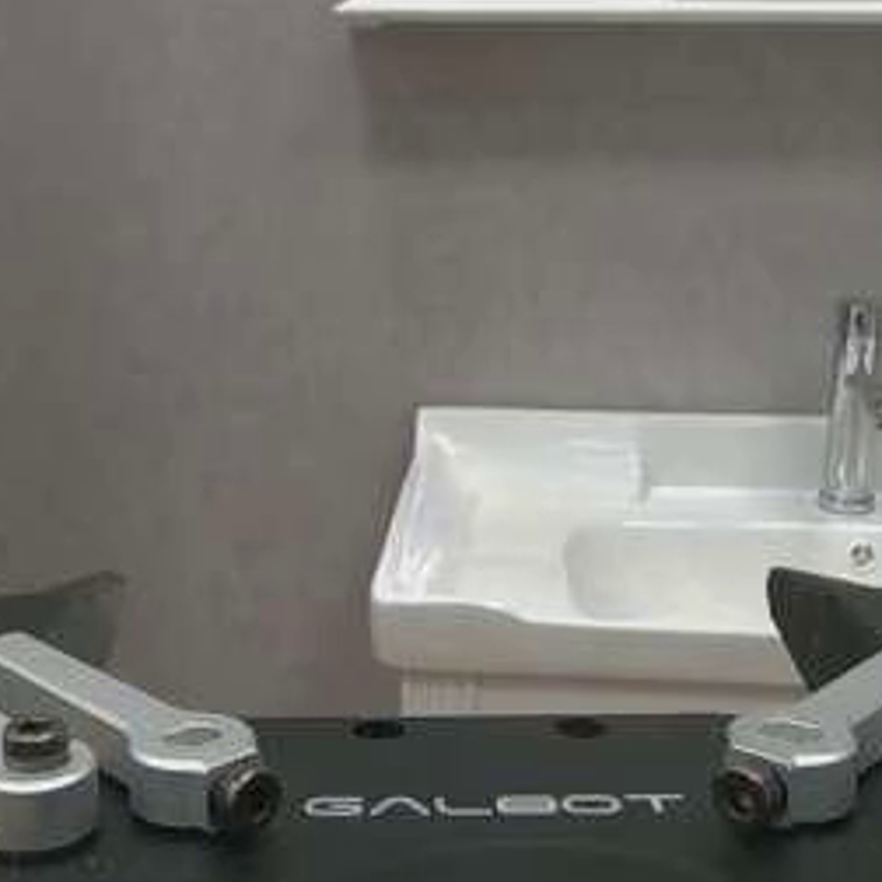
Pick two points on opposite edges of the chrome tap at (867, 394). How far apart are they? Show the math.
True span ≈ 18.9 cm
Edges: (857, 511), (876, 306)
Span in the image = √((876 − 857)² + (511 − 306)²) = 206 px
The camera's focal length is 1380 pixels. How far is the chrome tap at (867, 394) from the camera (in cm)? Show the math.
Distance from the camera = focal length × true span ÷ span in the image = 1380 × 18.9 ÷ 206 = 126.6 cm
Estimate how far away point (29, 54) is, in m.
1.358
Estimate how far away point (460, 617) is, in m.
0.909
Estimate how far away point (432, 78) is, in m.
1.314
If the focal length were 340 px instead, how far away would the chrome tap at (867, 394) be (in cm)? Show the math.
Distance from the camera = focal length × true span ÷ span in the image = 340 × 18.9 ÷ 206 = 31.2 cm
